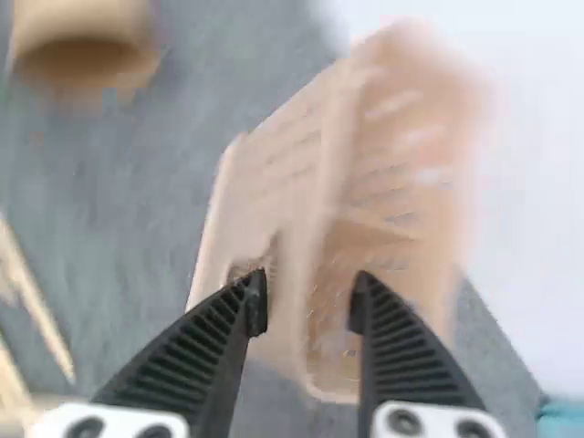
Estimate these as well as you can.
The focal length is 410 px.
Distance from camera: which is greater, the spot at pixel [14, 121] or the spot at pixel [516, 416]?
The spot at pixel [516, 416].
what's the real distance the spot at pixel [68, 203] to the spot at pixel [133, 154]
About 1.9 in.
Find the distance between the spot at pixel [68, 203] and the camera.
About 9.5 in.
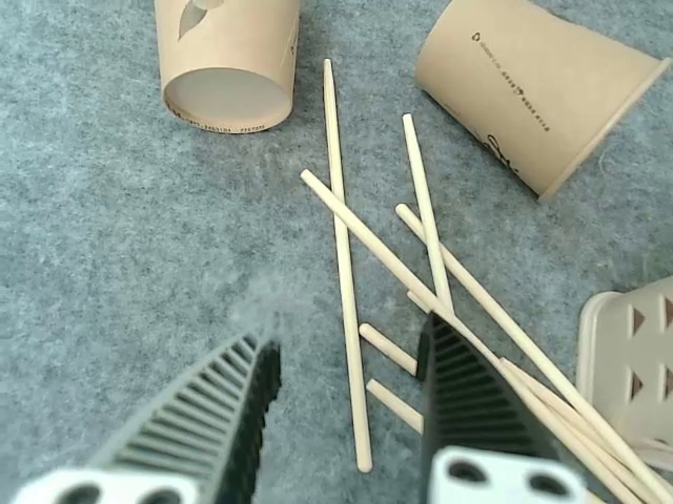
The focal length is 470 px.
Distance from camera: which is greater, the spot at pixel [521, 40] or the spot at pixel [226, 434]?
The spot at pixel [521, 40].
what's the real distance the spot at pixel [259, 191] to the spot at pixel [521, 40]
About 4.8 in.
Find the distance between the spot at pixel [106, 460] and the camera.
About 3.1 in.
